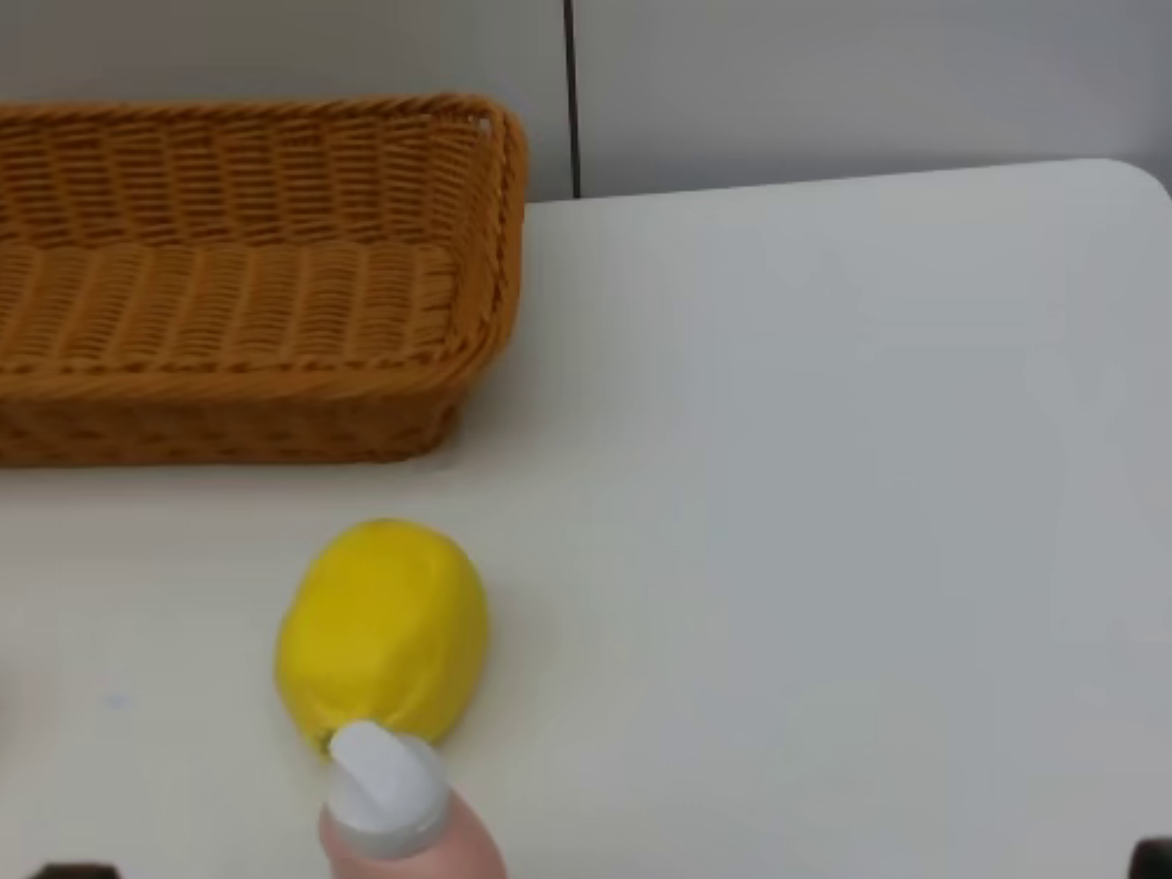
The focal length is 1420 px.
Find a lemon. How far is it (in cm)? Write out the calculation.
Pixel: (385, 619)
Edge pixels: (277, 645), (485, 623)
Apparent size = √((485 - 277)² + (645 - 623)²) = 209 px
Real size ≈ 6.7 cm
Distance from the camera = focal length × real size / apparent size = 1420 × 6.7 / 209 = 45.5 cm
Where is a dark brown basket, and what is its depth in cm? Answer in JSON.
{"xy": [80, 285], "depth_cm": 65.0}
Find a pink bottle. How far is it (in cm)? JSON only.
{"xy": [418, 863], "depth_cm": 33.1}
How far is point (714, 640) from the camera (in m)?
0.499
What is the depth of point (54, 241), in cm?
66.8
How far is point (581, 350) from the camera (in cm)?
60.6
